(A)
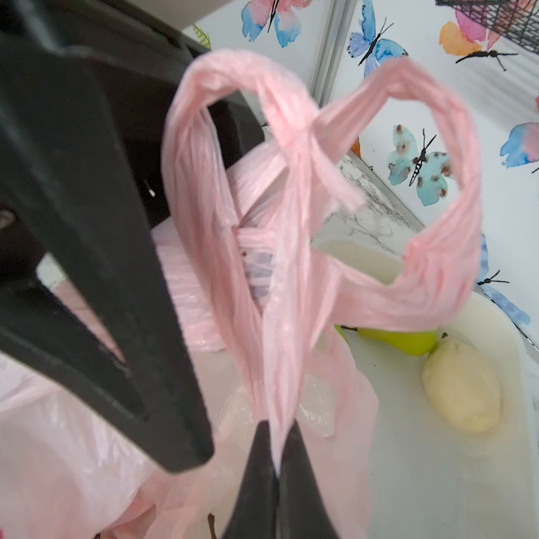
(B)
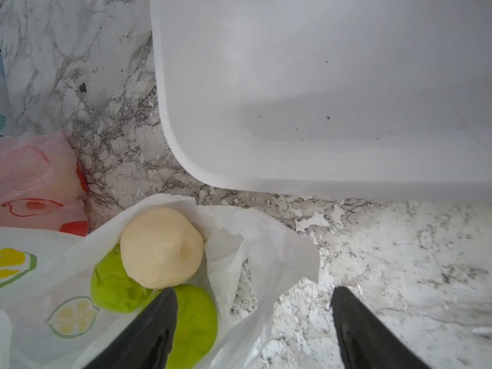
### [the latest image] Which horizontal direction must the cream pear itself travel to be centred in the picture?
right

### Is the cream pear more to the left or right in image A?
right

